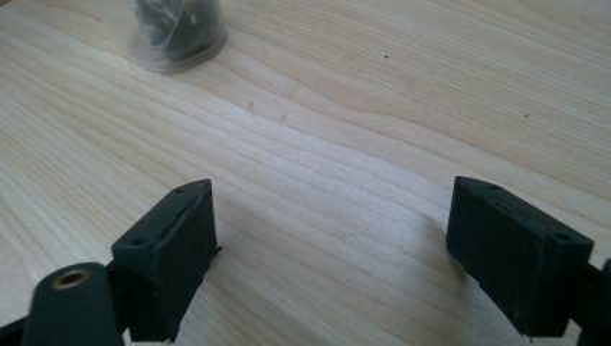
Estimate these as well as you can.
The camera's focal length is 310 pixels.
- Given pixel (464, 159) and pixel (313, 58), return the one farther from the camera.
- Pixel (313, 58).
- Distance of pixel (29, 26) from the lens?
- 16.5 cm.
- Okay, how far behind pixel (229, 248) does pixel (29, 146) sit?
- 2.3 cm.
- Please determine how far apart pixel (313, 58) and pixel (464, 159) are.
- 8.0 cm.
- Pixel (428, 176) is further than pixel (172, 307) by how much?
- 5.3 cm.
